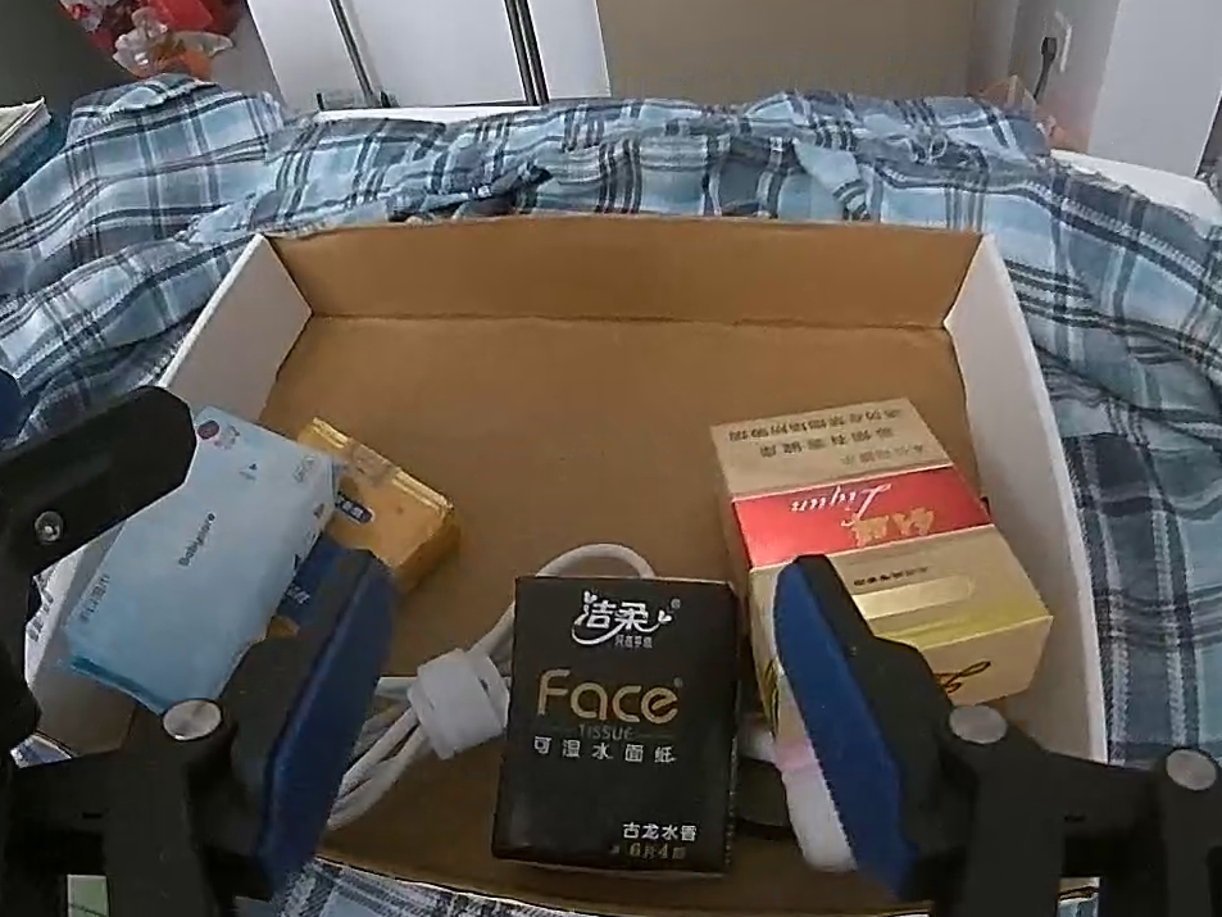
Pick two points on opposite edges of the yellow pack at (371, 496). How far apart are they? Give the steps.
True size ≈ 2.7 cm
Endpoints: (338, 542), (396, 464)
Apparent size = √((396 - 338)² + (542 - 464)²) = 97 px
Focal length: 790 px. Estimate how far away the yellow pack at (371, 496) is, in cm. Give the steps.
Distance from the camera = focal length · true size / apparent size = 790 · 2.7 / 97 = 22.0 cm
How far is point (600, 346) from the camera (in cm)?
25.4
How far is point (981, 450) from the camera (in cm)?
20.4
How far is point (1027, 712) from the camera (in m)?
0.14
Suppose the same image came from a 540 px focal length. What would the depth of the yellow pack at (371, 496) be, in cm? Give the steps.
Distance from the camera = focal length · true size / apparent size = 540 · 2.7 / 97 = 15.0 cm
